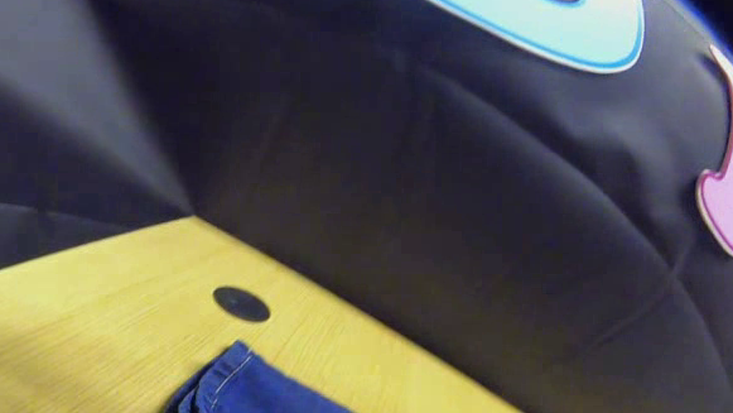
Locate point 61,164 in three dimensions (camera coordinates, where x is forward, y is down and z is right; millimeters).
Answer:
(371, -78, -337)

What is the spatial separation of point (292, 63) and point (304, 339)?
289mm

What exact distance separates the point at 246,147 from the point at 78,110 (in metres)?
0.20

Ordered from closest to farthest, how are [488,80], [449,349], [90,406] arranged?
[90,406]
[488,80]
[449,349]

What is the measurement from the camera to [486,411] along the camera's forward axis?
391 millimetres

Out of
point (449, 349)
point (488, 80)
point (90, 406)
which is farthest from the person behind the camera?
point (449, 349)

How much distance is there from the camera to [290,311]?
14.83 inches

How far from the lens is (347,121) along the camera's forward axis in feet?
1.23

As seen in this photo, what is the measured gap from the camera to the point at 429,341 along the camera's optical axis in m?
0.44

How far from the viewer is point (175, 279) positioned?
0.33 metres

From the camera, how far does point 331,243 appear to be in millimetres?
430

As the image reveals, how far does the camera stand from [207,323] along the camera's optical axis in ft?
0.94

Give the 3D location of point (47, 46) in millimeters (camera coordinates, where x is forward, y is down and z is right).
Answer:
(318, -237, -310)

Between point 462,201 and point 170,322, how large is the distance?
0.28m

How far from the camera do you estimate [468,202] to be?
376mm

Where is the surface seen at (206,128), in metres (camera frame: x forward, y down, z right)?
(0.405, -0.101, -0.161)

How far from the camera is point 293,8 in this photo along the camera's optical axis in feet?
1.11

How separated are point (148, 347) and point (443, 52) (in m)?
0.36

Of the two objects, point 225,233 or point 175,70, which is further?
point 225,233

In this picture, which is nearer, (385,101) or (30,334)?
(30,334)

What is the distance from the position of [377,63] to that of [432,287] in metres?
0.25

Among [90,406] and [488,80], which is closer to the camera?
[90,406]

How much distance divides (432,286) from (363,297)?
0.273 ft
